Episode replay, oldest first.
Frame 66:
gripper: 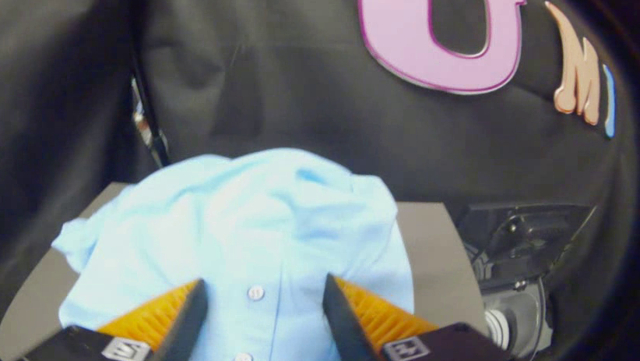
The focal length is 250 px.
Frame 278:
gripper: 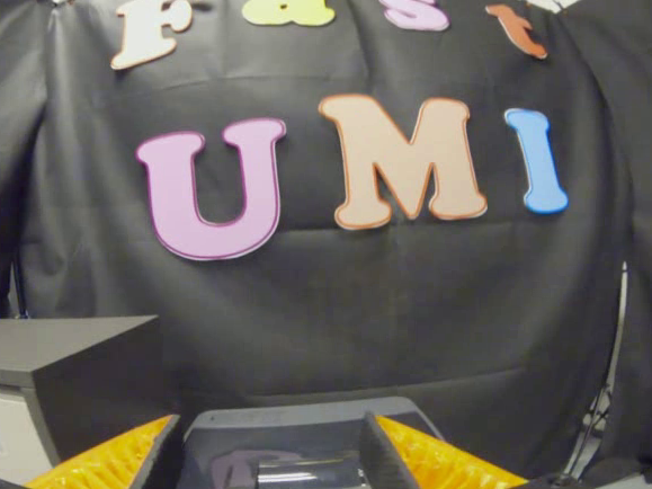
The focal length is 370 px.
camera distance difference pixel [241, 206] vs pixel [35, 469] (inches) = 19.8
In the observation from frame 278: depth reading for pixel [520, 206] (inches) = 29.3
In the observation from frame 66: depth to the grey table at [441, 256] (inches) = 7.1
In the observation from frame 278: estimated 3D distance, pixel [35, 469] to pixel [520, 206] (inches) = 37.2
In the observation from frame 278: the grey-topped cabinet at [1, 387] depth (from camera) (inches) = 7.5
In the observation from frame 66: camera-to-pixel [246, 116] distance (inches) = 14.9
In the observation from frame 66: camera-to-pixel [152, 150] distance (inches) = 14.0
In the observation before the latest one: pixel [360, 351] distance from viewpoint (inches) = 3.0
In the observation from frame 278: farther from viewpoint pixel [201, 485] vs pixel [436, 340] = pixel [436, 340]
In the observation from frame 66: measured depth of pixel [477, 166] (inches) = 17.3
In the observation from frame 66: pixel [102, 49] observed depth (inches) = 7.0
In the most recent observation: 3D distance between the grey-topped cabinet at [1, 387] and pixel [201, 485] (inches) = 12.4
